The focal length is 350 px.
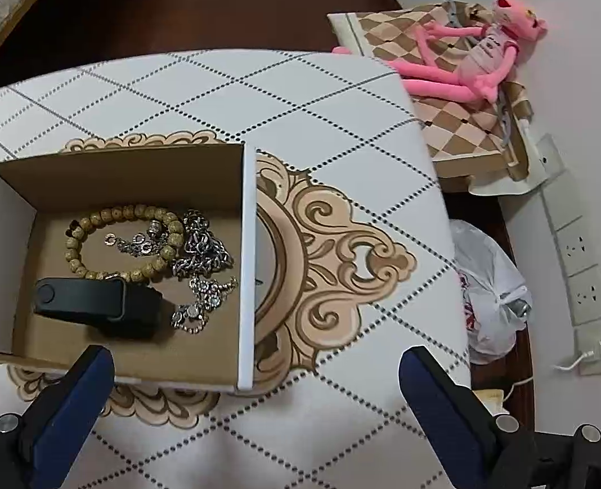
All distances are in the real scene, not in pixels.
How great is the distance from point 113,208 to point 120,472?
0.587ft

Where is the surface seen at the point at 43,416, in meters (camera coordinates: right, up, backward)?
(-0.062, -0.043, -0.060)

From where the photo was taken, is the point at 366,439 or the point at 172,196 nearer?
the point at 366,439

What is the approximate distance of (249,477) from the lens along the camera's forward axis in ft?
0.567

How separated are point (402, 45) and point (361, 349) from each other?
27.86 inches

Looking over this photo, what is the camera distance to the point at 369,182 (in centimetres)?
25.6

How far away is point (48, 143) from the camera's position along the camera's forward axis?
9.47 inches

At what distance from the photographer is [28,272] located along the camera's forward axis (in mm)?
195

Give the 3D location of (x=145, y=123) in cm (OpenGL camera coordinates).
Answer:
(-12.6, 10.2, -25.6)

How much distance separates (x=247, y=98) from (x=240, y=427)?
0.819 feet

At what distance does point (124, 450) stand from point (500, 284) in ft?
1.974

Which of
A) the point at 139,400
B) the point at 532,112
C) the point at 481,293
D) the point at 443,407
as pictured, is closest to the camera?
the point at 443,407

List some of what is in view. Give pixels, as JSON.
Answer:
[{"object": "black band", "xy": [98, 298]}]

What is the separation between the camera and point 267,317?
8.31 inches

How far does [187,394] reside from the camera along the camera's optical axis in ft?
0.614

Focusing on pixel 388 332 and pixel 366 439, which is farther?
pixel 388 332

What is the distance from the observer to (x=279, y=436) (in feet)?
0.606

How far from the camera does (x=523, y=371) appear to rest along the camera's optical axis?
1.967 ft
